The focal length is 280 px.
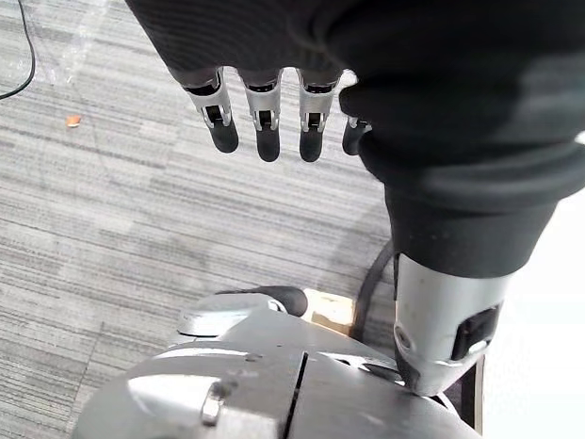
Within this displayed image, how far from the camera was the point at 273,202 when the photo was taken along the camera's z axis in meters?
0.609

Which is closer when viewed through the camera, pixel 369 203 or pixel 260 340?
pixel 260 340

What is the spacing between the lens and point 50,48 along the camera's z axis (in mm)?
703

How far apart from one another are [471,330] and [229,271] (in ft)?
1.740

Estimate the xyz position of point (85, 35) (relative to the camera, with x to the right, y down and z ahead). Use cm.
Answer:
(-51.1, -45.4, 72.0)

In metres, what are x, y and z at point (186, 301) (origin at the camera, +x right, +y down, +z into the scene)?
(-0.207, 0.161, 0.553)

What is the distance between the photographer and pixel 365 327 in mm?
543

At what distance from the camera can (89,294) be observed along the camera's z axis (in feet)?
1.829

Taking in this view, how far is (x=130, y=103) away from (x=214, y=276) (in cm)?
45.4

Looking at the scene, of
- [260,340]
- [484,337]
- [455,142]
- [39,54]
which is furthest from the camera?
[39,54]

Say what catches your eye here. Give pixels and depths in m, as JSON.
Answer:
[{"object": "small orange scrap", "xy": [73, 121], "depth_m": 0.658}, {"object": "grey striped carpet floor", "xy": [101, 209], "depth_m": 0.601}]

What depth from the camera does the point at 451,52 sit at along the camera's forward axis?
4.5 cm

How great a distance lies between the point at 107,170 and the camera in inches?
24.64

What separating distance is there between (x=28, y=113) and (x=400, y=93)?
88.9 centimetres

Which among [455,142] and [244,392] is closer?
[455,142]

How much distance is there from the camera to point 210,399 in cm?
8.4

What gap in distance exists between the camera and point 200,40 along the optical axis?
3.22 inches

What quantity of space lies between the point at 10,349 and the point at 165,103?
58.4 cm
